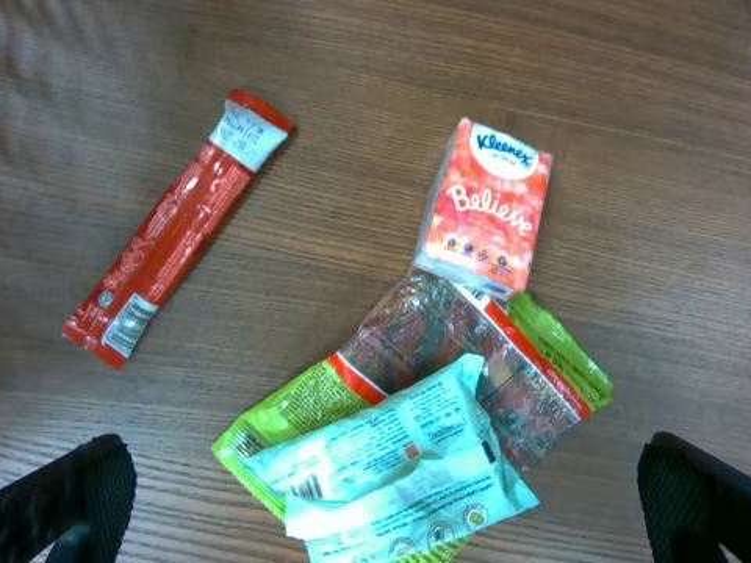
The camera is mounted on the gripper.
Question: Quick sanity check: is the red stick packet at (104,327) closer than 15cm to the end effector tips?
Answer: Nope.

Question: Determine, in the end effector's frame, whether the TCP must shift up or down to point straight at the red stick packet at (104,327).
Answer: Down.

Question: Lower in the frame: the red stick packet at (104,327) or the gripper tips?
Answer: The gripper tips.

